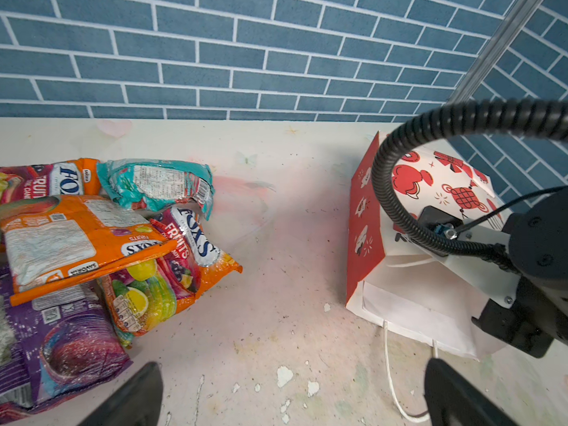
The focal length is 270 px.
<question>If I add a logo on one half, which half makes it overlap the teal packet at (158, 183), left or right?</question>
<answer>Left.</answer>
<question>Suppose someone nudged the teal packet at (158, 183) closer to the gripper. In the camera's view, would it shift left or right?</question>
<answer>Right.</answer>
<question>If your eyes travel up the frame, which of the purple packet at (40, 340) or the teal packet at (158, 183) is the final one they meet?</question>
<answer>The teal packet.</answer>
